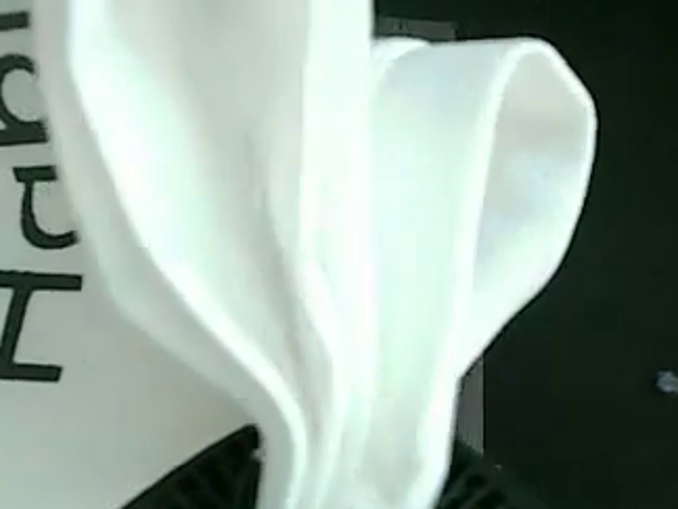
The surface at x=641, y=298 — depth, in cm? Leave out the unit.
23.9
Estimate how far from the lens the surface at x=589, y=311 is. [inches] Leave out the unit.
9.2
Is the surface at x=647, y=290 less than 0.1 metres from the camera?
No
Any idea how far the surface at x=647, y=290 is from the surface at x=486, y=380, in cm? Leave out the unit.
5.3
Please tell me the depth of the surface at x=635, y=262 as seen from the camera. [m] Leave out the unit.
0.240
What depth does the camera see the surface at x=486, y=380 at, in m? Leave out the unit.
0.222
